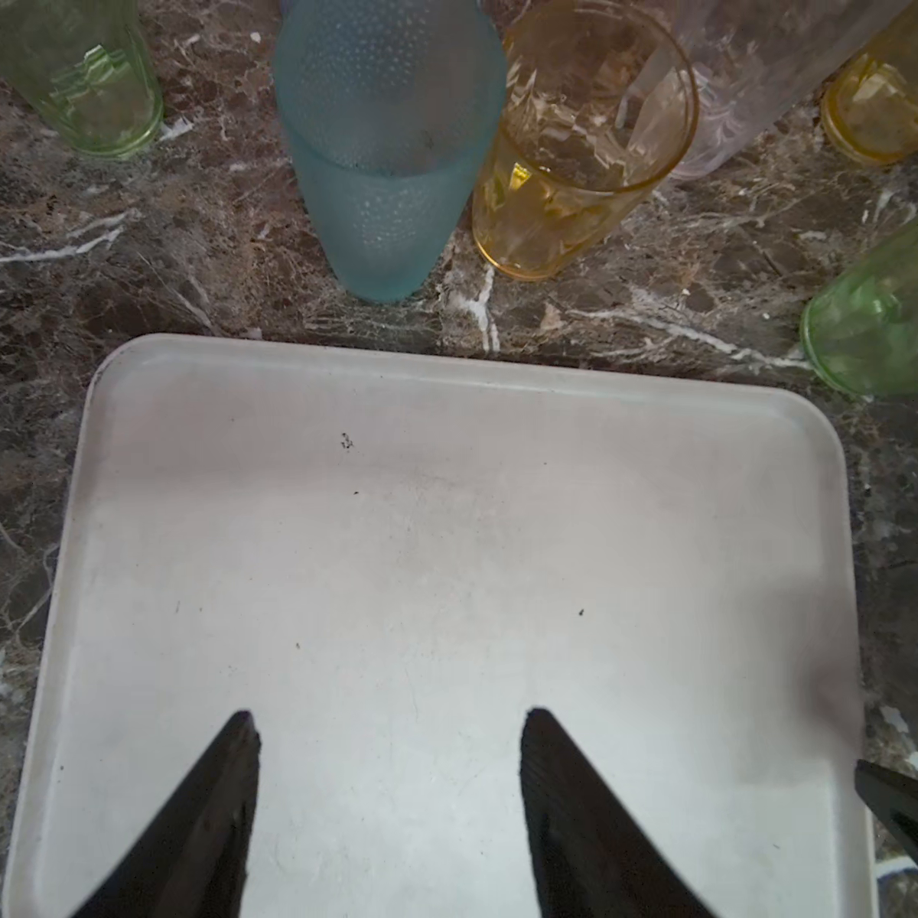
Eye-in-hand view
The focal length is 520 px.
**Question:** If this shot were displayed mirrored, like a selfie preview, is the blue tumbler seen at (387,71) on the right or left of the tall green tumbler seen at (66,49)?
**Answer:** left

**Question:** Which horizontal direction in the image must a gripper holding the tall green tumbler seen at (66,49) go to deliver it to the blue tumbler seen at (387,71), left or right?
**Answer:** right

